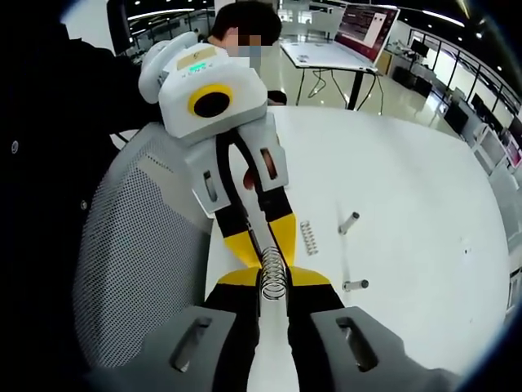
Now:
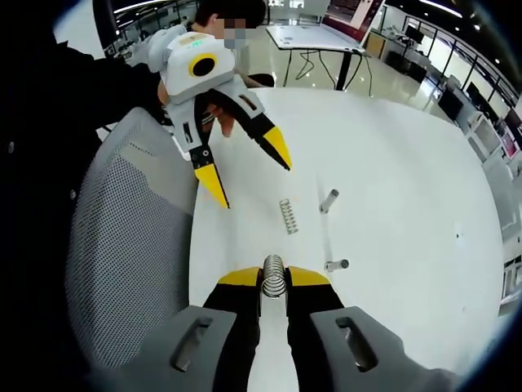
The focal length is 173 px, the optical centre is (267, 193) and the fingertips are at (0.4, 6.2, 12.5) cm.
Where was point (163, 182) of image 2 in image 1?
[180, 199]
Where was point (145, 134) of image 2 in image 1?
[164, 149]
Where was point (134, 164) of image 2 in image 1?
[151, 178]
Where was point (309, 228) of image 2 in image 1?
[328, 249]
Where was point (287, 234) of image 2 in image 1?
[307, 255]
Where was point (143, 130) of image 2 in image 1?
[162, 145]
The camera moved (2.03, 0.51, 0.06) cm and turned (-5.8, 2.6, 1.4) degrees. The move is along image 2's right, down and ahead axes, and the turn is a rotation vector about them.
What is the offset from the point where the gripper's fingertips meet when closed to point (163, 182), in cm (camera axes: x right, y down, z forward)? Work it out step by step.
In image 1: (180, 199)
Lens distortion: too large to triangulate
Estimated depth: about 24.7 cm
Right of the camera: about -17.0 cm
Down from the camera: about -1.8 cm
From the fingertips = (right, down, depth) - fingertips = (-17.0, -1.8, 24.7) - (0.4, 6.2, 12.5) = (-17.4, -8.0, 12.2) cm
Would the fingertips close on that exact spot? no
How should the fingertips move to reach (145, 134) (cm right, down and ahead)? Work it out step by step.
In image 1: (164, 149)
Lens distortion: too large to triangulate
Estimated depth: about 20.6 cm
Right of the camera: about -18.6 cm
Down from the camera: about -9.1 cm
From the fingertips = (right, down, depth) - fingertips = (-18.6, -9.1, 20.6) - (0.4, 6.2, 12.5) = (-19.0, -15.3, 8.1) cm
Would the fingertips close on that exact spot? no
